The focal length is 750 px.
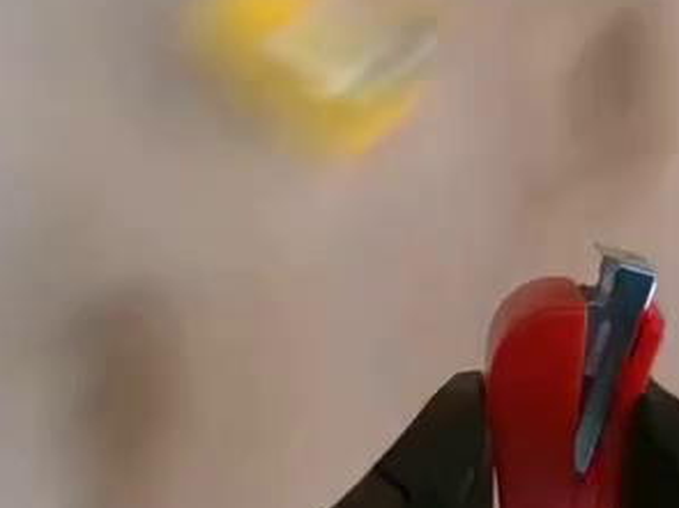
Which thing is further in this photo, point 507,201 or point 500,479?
point 507,201

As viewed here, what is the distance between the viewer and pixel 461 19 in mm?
152

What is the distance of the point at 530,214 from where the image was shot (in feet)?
0.498

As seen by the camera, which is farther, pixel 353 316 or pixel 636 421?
pixel 353 316

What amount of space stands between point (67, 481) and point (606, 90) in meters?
0.131

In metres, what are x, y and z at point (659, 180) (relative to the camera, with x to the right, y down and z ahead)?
(0.069, -0.016, 0.153)

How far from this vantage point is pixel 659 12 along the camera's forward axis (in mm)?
154

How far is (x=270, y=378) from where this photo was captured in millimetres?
149

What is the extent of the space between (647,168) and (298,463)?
3.74 inches

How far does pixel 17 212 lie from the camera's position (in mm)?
148

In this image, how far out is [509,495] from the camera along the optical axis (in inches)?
3.57

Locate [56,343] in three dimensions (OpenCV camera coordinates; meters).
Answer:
(-0.050, 0.017, 0.148)

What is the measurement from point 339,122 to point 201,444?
0.221ft

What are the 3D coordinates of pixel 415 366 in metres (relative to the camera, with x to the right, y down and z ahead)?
(0.016, 0.023, 0.151)

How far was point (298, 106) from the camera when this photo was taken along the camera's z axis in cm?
15.0

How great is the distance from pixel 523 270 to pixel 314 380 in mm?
48

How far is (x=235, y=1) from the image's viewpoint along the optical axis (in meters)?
0.150

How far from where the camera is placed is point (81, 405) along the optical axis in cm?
14.8

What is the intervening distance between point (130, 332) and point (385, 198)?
0.054 metres

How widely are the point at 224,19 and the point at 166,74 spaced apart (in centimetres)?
1.5
